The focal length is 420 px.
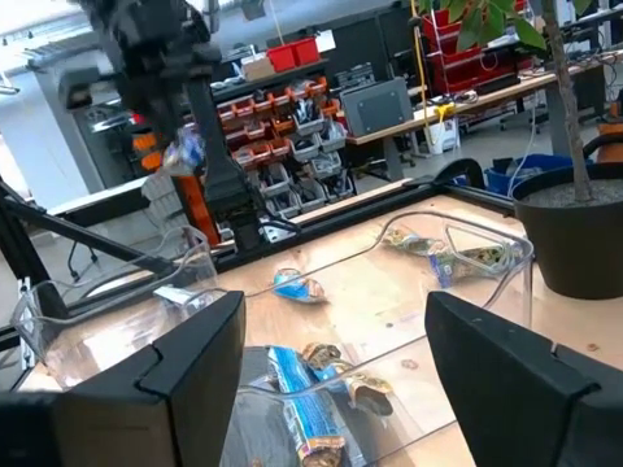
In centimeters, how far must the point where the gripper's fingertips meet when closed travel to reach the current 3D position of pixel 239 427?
29.0

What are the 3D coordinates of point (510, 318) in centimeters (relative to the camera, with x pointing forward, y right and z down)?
(39.1, 18.4, 7.9)

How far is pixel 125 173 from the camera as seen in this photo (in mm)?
4932

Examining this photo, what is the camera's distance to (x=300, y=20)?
15.629 ft

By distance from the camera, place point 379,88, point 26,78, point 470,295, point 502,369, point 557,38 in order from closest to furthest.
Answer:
point 502,369, point 557,38, point 470,295, point 379,88, point 26,78

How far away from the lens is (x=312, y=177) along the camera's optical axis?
95.94 inches

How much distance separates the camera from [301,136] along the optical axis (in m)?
2.341

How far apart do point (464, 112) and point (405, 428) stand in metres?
2.364

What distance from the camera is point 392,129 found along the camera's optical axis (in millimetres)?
2358

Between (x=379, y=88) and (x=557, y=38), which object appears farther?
(x=379, y=88)

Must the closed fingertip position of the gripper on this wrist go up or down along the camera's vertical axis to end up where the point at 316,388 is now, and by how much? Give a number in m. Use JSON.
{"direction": "down", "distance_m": 0.103}

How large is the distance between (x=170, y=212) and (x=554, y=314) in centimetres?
271.8

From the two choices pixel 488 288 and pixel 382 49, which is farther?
pixel 382 49

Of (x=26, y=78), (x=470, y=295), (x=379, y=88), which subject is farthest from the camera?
(x=26, y=78)

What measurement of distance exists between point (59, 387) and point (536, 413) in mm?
604

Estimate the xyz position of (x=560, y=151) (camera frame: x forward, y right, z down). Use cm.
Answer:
(297.0, 173.4, -57.6)

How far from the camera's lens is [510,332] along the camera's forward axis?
8.0 cm

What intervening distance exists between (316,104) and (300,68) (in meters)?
0.207

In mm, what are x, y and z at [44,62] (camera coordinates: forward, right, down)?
(4467, -2937, -1880)

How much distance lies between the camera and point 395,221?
2.390 feet

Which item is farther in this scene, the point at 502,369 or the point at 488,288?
the point at 488,288

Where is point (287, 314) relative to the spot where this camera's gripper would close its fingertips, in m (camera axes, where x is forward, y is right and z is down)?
(0.420, -0.037, 0.084)

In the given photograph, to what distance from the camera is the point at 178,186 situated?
8.991 feet

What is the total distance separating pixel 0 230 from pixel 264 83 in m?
1.792

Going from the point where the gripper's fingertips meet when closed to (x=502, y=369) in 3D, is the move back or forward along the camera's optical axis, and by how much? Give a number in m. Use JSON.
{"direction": "back", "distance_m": 0.035}

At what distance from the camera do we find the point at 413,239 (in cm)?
58.6

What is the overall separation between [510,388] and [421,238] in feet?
1.709
